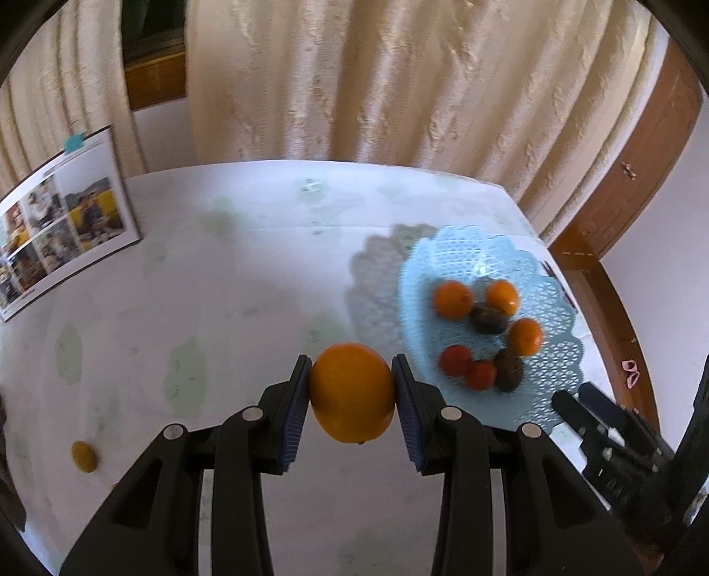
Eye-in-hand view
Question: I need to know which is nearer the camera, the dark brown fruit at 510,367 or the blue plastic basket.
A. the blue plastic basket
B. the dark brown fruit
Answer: B

